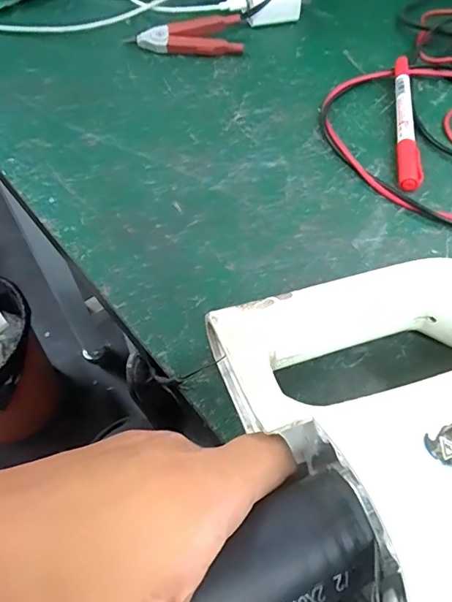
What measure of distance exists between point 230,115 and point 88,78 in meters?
0.132

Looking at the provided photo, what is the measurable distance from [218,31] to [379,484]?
0.390 metres

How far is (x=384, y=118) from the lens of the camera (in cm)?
35.3

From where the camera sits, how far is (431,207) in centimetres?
29.7

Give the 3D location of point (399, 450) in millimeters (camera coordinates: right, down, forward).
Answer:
(61, 52, 166)

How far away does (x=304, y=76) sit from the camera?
15.18 inches

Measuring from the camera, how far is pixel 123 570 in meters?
0.121

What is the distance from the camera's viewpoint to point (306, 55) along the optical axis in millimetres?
406

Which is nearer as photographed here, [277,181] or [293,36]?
[277,181]

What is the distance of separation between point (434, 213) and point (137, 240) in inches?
7.19

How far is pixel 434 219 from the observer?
11.42 inches

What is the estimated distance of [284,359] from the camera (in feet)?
0.686

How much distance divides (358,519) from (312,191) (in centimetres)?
21.2

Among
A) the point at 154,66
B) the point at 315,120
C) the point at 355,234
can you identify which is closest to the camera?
the point at 355,234

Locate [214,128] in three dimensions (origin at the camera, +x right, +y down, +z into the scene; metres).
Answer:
(-0.008, -0.126, 0.346)

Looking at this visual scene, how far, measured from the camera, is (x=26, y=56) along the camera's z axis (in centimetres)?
41.8

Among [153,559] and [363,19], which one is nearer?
[153,559]

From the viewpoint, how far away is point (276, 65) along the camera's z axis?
39.6 centimetres

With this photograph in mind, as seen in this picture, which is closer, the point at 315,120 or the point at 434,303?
the point at 434,303

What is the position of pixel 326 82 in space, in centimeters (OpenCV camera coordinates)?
(8.0, -17.4, 37.6)

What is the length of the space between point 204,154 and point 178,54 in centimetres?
14.3

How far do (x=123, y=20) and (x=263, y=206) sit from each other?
271mm

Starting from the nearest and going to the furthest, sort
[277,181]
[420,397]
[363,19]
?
[420,397] → [277,181] → [363,19]
